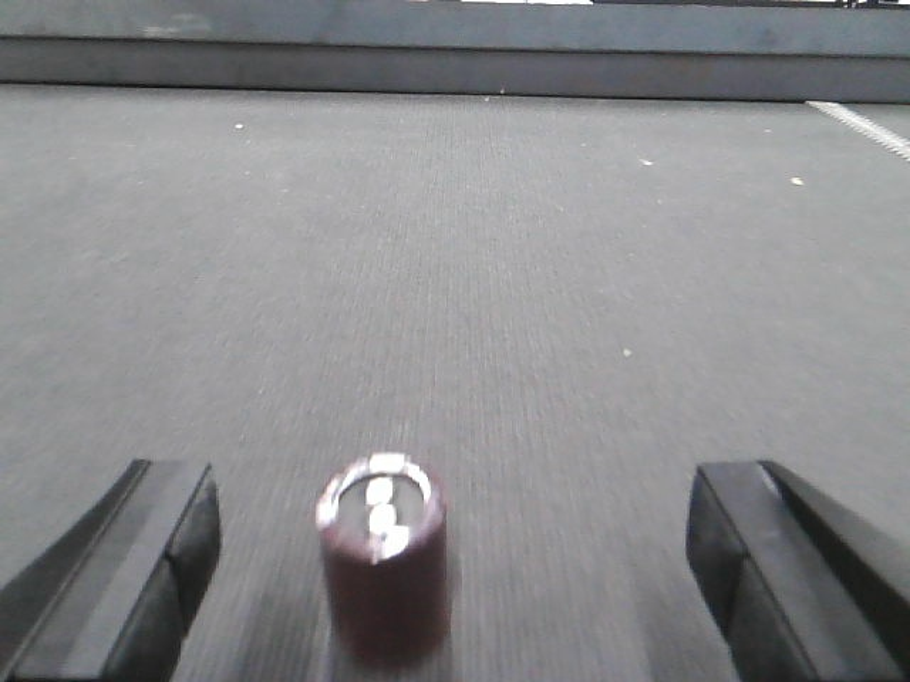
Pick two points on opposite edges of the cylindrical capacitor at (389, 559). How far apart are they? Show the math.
Physical span: about 2.6 cm
Opposite edges: (322, 563), (446, 556)
Apparent span = sqrt((446 - 322)^2 + (563 - 556)^2) = 124 px
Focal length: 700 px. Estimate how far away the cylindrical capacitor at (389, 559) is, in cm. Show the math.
Distance from the camera = focal length * physical span / apparent span = 700 * 2.6 / 124 = 14.7 cm
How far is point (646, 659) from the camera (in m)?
0.165
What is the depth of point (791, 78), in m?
0.612
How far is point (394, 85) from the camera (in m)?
0.597
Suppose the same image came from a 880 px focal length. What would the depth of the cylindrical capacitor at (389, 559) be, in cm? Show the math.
Distance from the camera = focal length * physical span / apparent span = 880 * 2.6 / 124 = 18.5 cm
